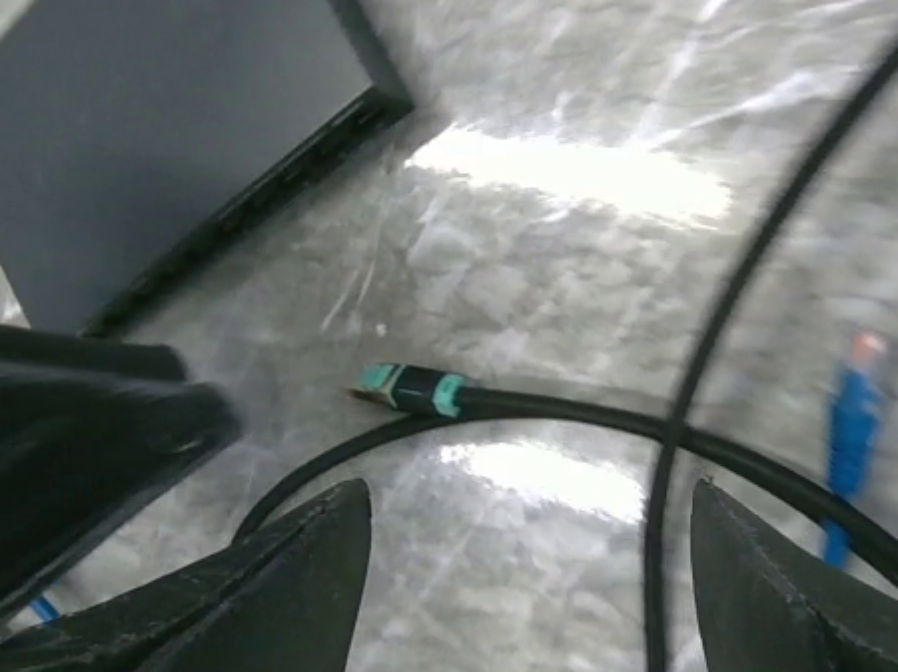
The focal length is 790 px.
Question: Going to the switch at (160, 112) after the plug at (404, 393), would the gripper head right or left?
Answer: Left

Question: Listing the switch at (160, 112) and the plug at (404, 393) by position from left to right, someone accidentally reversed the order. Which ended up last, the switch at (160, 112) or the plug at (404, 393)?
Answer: The switch

